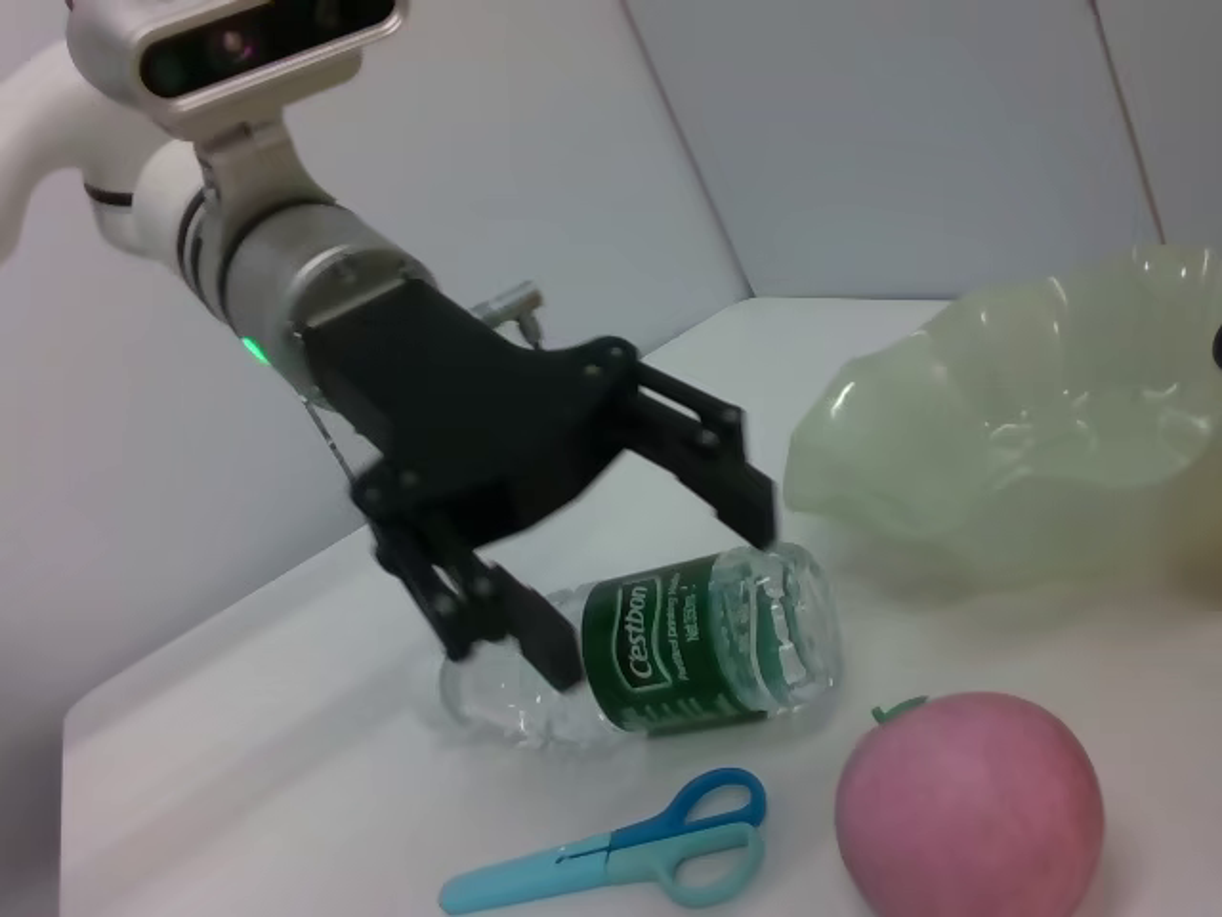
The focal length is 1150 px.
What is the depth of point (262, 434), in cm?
84.4
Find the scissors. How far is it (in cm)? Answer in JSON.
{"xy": [646, 851], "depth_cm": 38.1}
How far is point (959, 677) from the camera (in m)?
0.40
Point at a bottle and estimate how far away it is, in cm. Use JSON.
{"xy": [711, 640], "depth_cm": 40.5}
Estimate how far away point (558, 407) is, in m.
0.31
